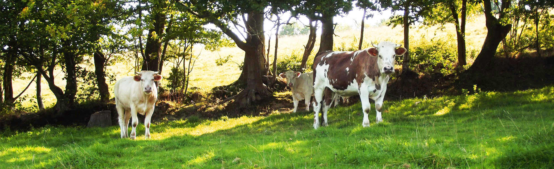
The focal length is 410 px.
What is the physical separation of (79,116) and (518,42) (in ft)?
59.3

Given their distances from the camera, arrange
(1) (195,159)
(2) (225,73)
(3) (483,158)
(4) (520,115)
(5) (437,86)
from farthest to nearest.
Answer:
1. (2) (225,73)
2. (5) (437,86)
3. (4) (520,115)
4. (1) (195,159)
5. (3) (483,158)

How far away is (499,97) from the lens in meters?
12.2

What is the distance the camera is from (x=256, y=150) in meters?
7.03

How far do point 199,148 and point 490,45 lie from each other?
42.6 feet

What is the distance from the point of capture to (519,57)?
1675cm

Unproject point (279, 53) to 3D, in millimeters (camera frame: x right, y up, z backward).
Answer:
(190, 2205, -29609)

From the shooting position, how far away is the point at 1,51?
43.9 ft

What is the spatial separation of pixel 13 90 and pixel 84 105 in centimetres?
1469

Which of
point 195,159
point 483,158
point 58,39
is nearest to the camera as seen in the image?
point 483,158

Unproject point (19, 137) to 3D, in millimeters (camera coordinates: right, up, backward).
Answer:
(-7409, -1509, -11812)

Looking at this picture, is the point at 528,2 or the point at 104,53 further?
the point at 104,53

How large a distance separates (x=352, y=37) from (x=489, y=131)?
27676 mm

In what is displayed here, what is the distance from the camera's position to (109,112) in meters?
14.3

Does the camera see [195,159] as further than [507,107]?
No

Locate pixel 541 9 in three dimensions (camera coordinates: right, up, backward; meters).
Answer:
(9.74, 2.76, -15.10)

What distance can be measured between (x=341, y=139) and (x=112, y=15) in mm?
8298

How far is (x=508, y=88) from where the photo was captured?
15.4 meters

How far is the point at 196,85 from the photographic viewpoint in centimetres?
2230

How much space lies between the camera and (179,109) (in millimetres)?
16906

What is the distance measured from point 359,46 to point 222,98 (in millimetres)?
6846

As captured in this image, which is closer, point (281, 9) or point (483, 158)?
point (483, 158)

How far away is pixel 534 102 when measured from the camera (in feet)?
36.8
